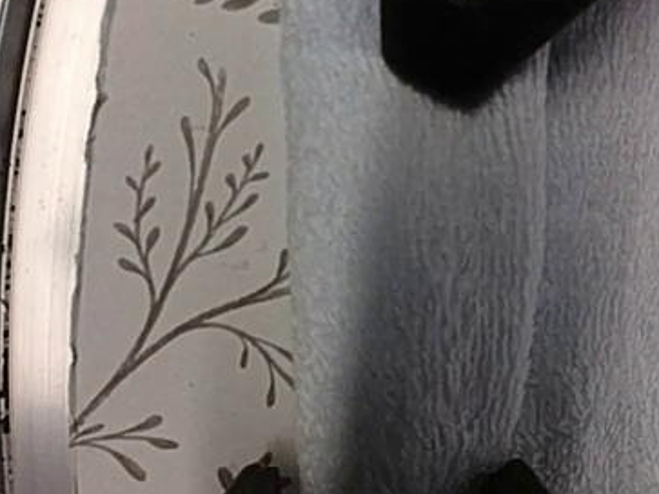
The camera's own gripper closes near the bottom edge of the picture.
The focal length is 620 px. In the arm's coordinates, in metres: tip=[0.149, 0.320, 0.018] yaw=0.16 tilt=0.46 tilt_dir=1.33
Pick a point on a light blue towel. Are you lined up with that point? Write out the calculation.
Light blue towel: pixel (656, 276)
Where the gripper would land: (383, 488)
Error right in the picture ≈ 0.054 m
Error up in the picture ≈ 0.031 m
Picture right, in the arm's axes = (cos(yaw), sin(yaw)) = (cos(0.16), sin(0.16)) = (0.987, 0.159)
Picture up, in the arm's axes = (-sin(yaw), cos(yaw)) = (-0.159, 0.987)
Move = error right · picture right + error up · picture up = 0.054 · (0.987, 0.159) + 0.031 · (-0.159, 0.987) = (0.048, 0.039) m
Target = tip + move = (0.149, 0.320) + (0.048, 0.039) = (0.197, 0.359) m
Distance to move = √(0.048² + 0.039²) = 0.062 m
Lined up (within 0.02 m)? 0.062 ≥ 0.02, so no
